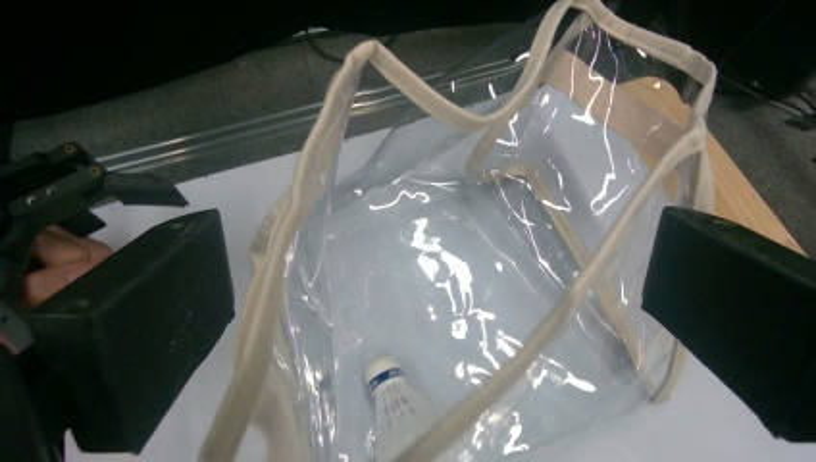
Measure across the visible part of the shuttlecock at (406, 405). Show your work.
Physical size ≈ 3.6 cm
Opposite edges: (376, 410), (427, 403)
Size in the image = √((427 − 376)² + (410 − 403)²) = 51 px
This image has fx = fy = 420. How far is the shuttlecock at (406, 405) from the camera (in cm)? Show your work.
Distance = focal length × physical size / size in the image = 420 × 3.6 / 51 = 29.6 cm
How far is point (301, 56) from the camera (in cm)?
131.7
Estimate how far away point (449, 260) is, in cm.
33.5
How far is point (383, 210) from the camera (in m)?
0.35
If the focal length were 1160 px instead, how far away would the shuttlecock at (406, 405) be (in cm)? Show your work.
Distance = focal length × physical size / size in the image = 1160 × 3.6 / 51 = 81.9 cm
